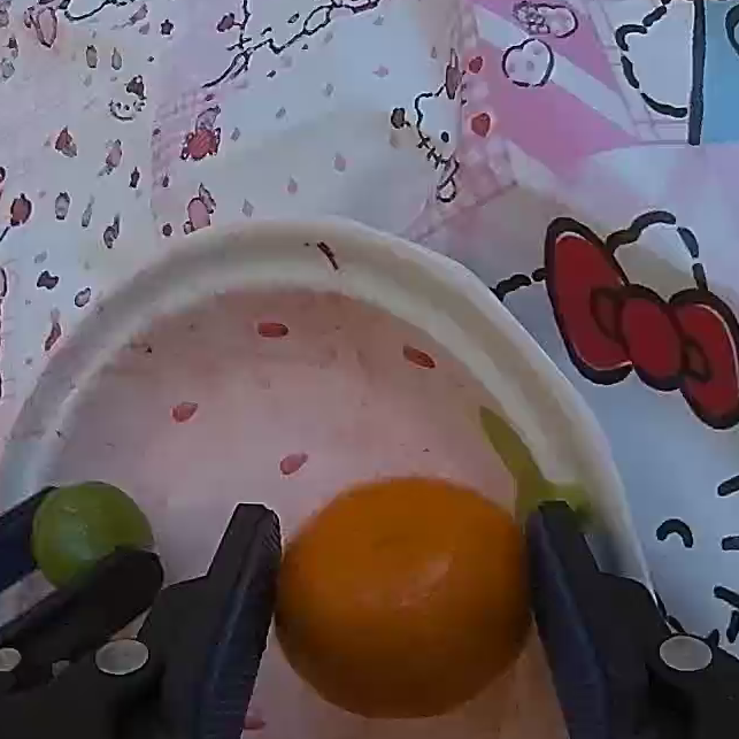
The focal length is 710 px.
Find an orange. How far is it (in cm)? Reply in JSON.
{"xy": [405, 582], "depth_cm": 9.7}
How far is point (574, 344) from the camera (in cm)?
13.6
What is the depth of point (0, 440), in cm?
21.3
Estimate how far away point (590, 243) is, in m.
0.127
